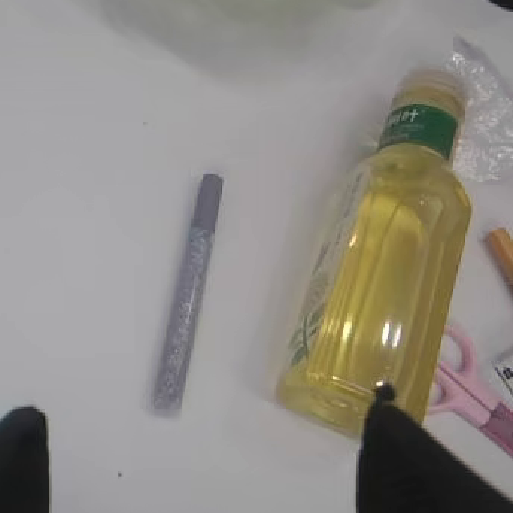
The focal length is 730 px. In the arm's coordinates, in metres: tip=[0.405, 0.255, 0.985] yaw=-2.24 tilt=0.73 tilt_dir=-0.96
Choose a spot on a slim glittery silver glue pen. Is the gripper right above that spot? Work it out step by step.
Slim glittery silver glue pen: pixel (182, 325)
Where the gripper would land: (69, 500)
Offset right in the image: about 0.047 m
Offset up in the image: about 0.081 m
Image right, in the arm's axes = (cos(yaw), sin(yaw)) = (cos(-2.24), sin(-2.24)) = (-0.620, -0.784)
Image up, in the arm's axes = (-sin(yaw), cos(yaw)) = (0.784, -0.620)
Move = offset right * image right + offset up * image up = 0.047 * (-0.620, -0.784) + 0.081 * (0.784, -0.620) = (0.034, -0.087) m
Target = tip + move = (0.405, 0.255) + (0.034, -0.087) = (0.439, 0.168) m
Length of the move = sqrt(0.034^2 + (-0.087)^2) = 0.093 m
Lined up (within 0.02 m)? 0.093 >= 0.02, so no
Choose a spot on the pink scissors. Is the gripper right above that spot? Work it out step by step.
Pink scissors: pixel (467, 394)
Where the gripper would land: (69, 500)
Offset right in the image: about 0.199 m
Offset up in the image: about 0.056 m
Image right, in the arm's axes = (cos(yaw), sin(yaw)) = (cos(-2.24), sin(-2.24)) = (-0.620, -0.784)
Image up, in the arm's axes = (-sin(yaw), cos(yaw)) = (0.784, -0.620)
Move = offset right * image right + offset up * image up = 0.199 * (-0.620, -0.784) + 0.056 * (0.784, -0.620) = (-0.079, -0.191) m
Target = tip + move = (0.405, 0.255) + (-0.079, -0.191) = (0.326, 0.064) m
Length of the move = sqrt((-0.079)^2 + (-0.191)^2) = 0.207 m
Lined up (within 0.02 m)? 0.207 >= 0.02, so no
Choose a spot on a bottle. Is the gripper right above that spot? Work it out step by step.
Bottle: pixel (375, 312)
Where the gripper would land: (69, 500)
Offset right in the image: about 0.126 m
Offset up in the image: about 0.081 m
Image right, in the arm's axes = (cos(yaw), sin(yaw)) = (cos(-2.24), sin(-2.24)) = (-0.620, -0.784)
Image up, in the arm's axes = (-sin(yaw), cos(yaw)) = (0.784, -0.620)
Move = offset right * image right + offset up * image up = 0.126 * (-0.620, -0.784) + 0.081 * (0.784, -0.620) = (-0.015, -0.149) m
Target = tip + move = (0.405, 0.255) + (-0.015, -0.149) = (0.390, 0.106) m
Length of the move = sqrt((-0.015)^2 + (-0.149)^2) = 0.150 m
Lined up (within 0.02 m)? 0.150 >= 0.02, so no
